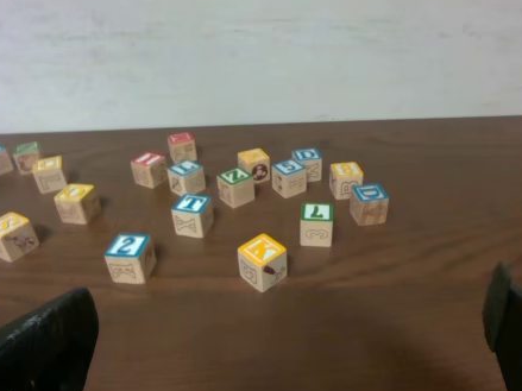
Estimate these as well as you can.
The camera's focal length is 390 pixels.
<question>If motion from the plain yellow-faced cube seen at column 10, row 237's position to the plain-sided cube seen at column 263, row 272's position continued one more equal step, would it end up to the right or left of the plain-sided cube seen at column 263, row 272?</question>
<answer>right</answer>
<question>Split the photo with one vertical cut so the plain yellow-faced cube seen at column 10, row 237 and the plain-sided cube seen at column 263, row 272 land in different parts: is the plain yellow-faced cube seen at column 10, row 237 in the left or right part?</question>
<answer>left</answer>
